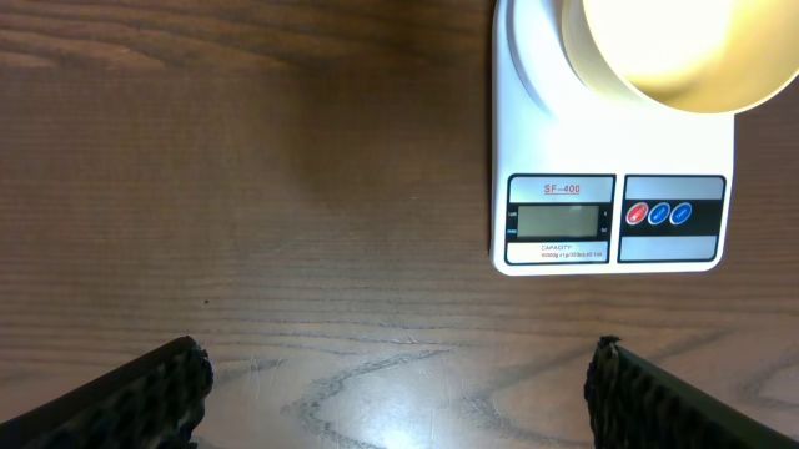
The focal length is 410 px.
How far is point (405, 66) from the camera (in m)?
0.252
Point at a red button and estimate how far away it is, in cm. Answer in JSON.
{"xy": [637, 213], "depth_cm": 24.9}
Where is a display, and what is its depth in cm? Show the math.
Pixel: (567, 220)
Opposite edges: (518, 221), (597, 221)
Size in pixels = 597 - 518 = 79 px
Real size ≈ 5.0 cm
Depth = focal length * real size / size in pixels = 410 * 5.0 / 79 = 25.9 cm
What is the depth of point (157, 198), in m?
0.241
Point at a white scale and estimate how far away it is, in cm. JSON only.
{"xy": [614, 175], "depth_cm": 24.3}
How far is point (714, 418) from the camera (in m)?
0.063
